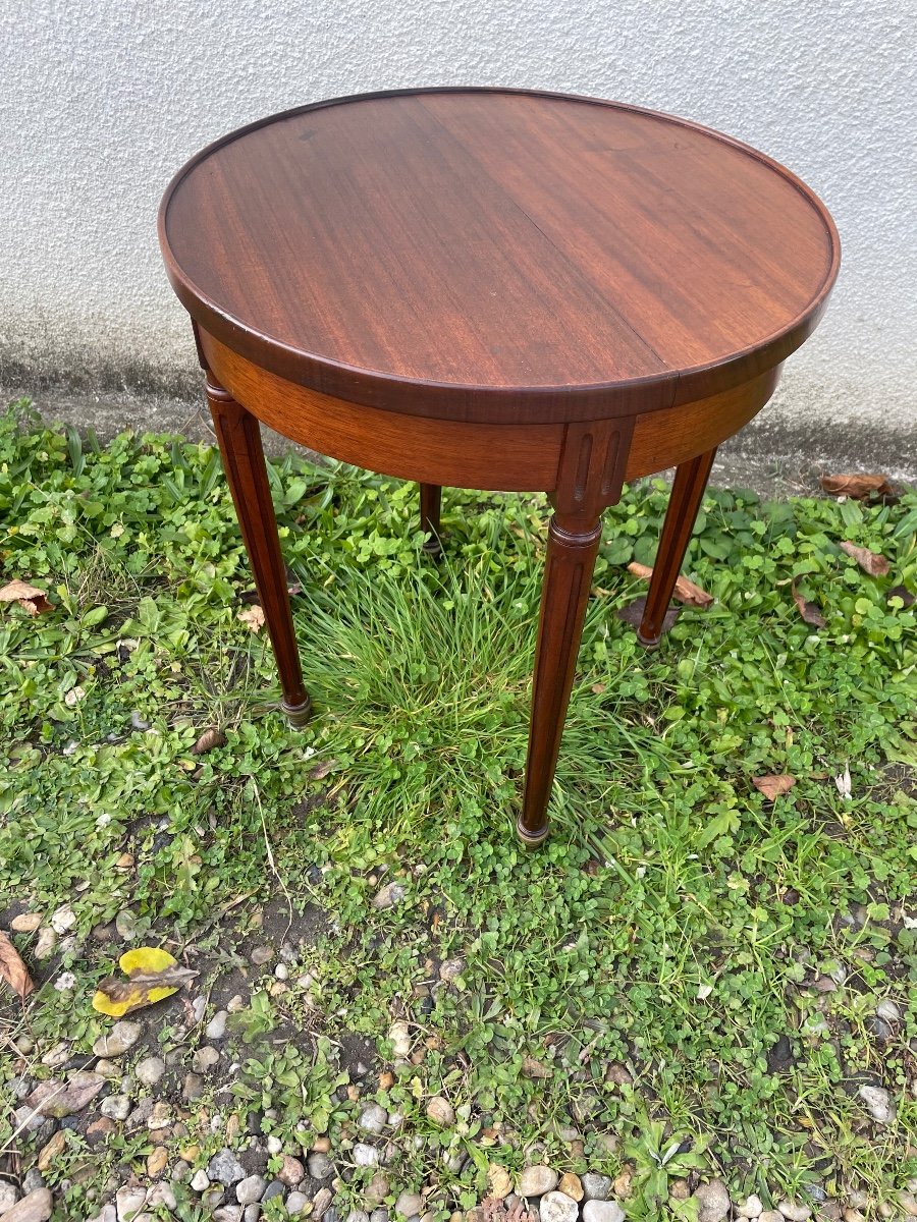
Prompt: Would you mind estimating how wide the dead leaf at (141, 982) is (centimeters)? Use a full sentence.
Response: From the image, the width of the dead leaf at (141, 982) is estimated at 5.4 centimeters.

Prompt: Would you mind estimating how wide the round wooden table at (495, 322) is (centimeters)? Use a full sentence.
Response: From the image, the width of the round wooden table at (495, 322) is estimated at 47.5 centimeters.

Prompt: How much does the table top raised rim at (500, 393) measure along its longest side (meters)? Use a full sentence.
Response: Along its longest axis, the table top raised rim at (500, 393) measures 0.433 meters.

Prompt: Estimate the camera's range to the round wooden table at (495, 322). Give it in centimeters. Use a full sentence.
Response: The range from the camera to the round wooden table at (495, 322) is 81.6 centimeters.

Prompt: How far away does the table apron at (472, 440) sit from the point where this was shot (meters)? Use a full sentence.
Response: The estimated depth of the table apron at (472, 440) from the camera is 0.808 meters.

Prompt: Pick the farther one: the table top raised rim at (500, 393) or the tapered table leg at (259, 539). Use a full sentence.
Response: Between the table top raised rim at (500, 393) and the tapered table leg at (259, 539), the object deeper in the scene is the tapered table leg.

